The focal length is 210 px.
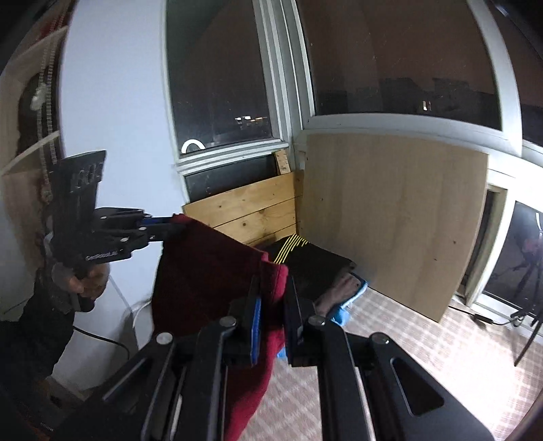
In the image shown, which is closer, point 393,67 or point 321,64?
point 393,67

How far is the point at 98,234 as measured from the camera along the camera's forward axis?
0.147 meters

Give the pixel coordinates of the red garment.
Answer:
(204, 271)

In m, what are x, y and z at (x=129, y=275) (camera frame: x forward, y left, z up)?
(0.516, 0.435, -0.151)

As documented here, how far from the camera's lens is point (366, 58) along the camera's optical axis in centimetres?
40.5

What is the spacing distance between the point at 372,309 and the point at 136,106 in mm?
840

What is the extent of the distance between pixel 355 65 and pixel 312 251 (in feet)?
1.841

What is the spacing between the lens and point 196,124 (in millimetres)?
556

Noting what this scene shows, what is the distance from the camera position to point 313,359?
0.206 feet

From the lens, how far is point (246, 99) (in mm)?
617

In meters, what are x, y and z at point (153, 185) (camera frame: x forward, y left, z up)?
(0.513, 0.334, 0.113)

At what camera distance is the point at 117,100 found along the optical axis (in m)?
0.374

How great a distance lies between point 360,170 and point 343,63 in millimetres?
342

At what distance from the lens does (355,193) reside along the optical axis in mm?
529

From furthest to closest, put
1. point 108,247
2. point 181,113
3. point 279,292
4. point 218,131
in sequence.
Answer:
point 218,131 → point 181,113 → point 108,247 → point 279,292

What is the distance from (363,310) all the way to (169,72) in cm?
87.0

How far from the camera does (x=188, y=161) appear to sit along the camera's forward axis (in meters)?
0.561

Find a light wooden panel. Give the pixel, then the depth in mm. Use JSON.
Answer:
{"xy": [390, 217], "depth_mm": 462}

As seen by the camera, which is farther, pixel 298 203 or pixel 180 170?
pixel 298 203
